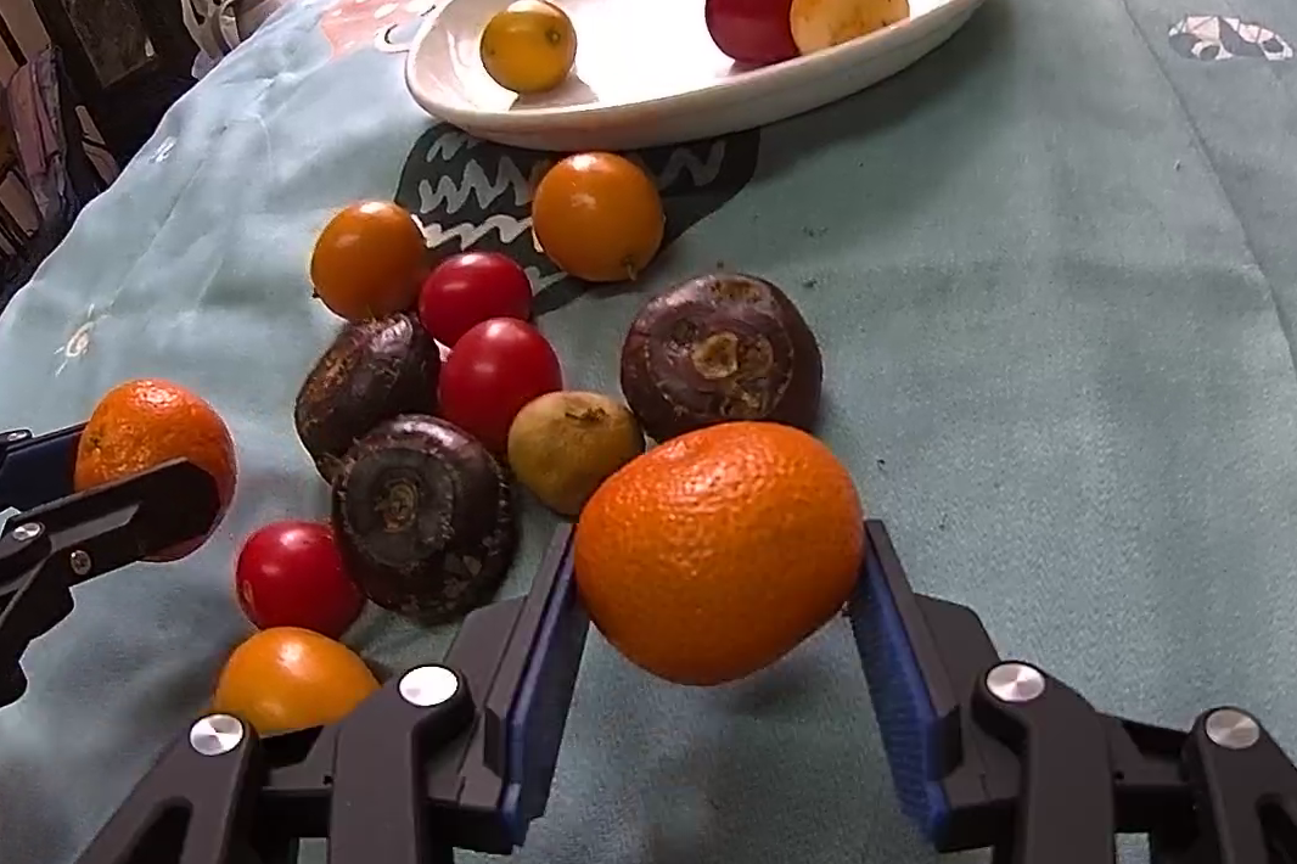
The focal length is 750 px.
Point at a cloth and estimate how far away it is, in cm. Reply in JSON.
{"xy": [1265, 342], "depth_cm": 13.7}
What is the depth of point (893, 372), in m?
0.16
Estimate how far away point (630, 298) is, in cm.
20.1
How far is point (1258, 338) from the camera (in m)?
0.14
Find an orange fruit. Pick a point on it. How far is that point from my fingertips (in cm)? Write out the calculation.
Where the fingertips would meet: at (731, 560), depth ~ 12.9 cm
Orange fruit: at (718, 545), depth ~ 9.5 cm
Forward = object depth - fingertip depth = 9.5 - 12.9 = -3.4 cm
Right of the fingertips ~ -0.2 cm
Down from the fingertips ~ -1.2 cm
Straight-line distance = sqrt(forward**2 + right**2 + down**2) = sqrt((-3.4)**2 + (-0.2)**2 + (-1.2)**2) = 3.6 cm
